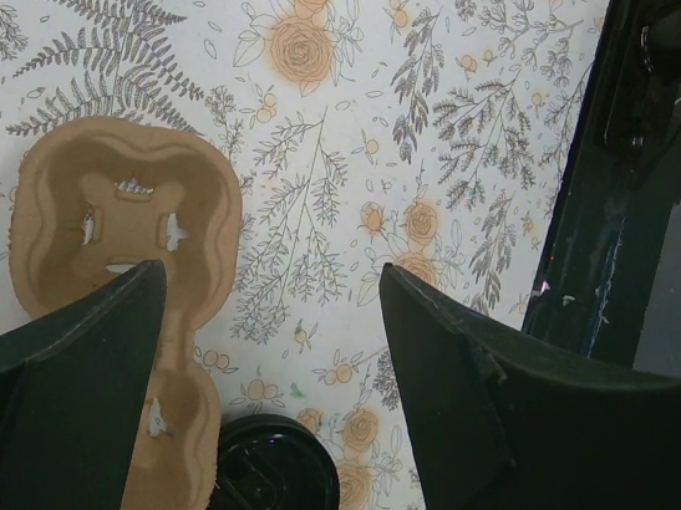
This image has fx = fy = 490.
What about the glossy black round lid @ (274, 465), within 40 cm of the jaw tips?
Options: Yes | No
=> Yes
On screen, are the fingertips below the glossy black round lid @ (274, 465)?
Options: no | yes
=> no
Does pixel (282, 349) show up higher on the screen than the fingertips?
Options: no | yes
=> no
